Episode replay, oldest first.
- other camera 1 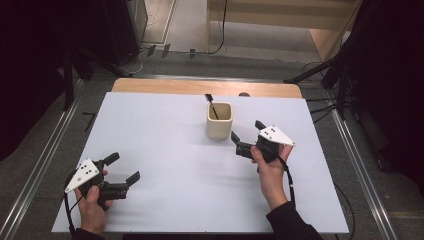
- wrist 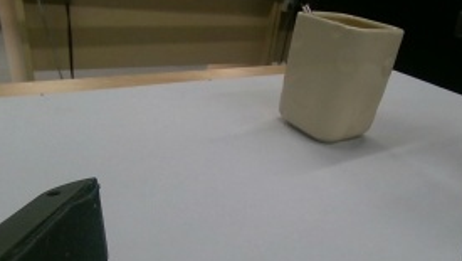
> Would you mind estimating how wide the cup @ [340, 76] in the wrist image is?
98 millimetres.
